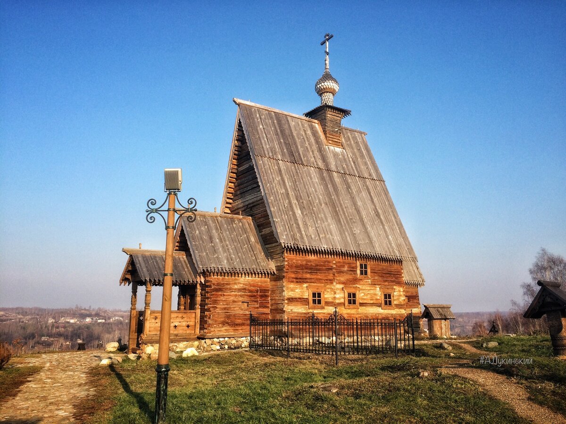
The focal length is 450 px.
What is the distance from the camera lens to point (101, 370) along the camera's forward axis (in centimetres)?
1516

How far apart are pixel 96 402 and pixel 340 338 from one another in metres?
15.7

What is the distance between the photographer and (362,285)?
2584cm

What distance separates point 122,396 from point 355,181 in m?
21.7

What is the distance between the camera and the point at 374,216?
93.5ft

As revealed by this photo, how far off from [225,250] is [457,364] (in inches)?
494

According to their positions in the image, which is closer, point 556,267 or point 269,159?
point 269,159

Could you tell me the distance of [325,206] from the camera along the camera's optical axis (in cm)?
2641

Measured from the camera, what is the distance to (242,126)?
26969 mm

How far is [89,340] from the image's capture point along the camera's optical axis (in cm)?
7731

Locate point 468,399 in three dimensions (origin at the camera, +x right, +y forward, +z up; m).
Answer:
(3.92, 9.47, -3.98)

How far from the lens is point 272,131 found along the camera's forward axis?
2784 cm

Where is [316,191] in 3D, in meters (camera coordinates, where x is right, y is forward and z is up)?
(2.02, 26.80, 1.23)

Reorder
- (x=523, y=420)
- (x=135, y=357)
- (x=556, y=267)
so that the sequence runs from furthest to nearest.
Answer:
1. (x=556, y=267)
2. (x=135, y=357)
3. (x=523, y=420)

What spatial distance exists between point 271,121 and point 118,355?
16429 millimetres

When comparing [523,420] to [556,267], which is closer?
[523,420]

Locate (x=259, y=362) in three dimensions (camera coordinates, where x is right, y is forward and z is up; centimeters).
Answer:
(-87, 1625, -546)

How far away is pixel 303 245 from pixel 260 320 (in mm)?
4461

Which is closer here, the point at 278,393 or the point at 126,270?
the point at 278,393

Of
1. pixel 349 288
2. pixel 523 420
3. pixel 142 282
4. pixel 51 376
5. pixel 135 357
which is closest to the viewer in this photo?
pixel 523 420

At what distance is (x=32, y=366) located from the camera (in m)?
16.1

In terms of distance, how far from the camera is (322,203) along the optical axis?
2644cm

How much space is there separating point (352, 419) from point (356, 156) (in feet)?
81.1
